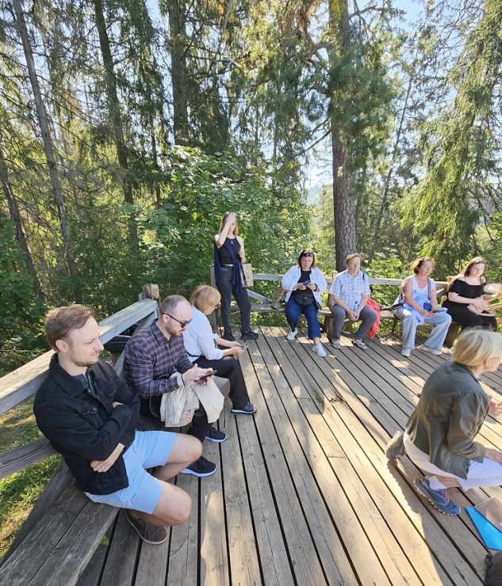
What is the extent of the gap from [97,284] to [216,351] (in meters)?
4.12

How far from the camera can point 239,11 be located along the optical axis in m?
5.85

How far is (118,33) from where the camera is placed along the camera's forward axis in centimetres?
607

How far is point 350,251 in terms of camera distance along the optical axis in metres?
6.70

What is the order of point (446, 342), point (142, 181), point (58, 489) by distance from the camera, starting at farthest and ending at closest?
point (142, 181) → point (446, 342) → point (58, 489)

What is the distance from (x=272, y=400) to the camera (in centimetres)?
278

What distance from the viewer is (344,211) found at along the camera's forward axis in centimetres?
652

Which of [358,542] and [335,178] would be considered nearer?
[358,542]

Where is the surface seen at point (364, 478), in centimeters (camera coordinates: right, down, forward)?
(76, 125, 193)

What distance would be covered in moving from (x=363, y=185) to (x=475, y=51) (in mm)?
2609

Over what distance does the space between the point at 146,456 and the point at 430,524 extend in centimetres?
165

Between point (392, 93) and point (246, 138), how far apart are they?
337 cm

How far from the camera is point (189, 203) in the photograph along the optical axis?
465 cm

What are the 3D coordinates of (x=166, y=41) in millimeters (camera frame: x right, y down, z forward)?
(-1828, -5476, 6250)

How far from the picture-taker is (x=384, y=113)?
479 cm

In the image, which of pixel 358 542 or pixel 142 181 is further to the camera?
pixel 142 181

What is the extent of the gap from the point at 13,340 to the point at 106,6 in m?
6.62

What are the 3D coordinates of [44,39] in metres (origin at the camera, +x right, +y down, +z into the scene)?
(-3.76, -4.62, 5.24)

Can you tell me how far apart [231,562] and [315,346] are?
269 centimetres

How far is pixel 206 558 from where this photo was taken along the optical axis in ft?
4.66

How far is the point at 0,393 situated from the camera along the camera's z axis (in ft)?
3.77

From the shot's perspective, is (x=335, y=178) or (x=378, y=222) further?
(x=378, y=222)

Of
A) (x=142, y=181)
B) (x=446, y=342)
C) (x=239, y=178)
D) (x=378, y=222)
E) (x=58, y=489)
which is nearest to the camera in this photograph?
(x=58, y=489)
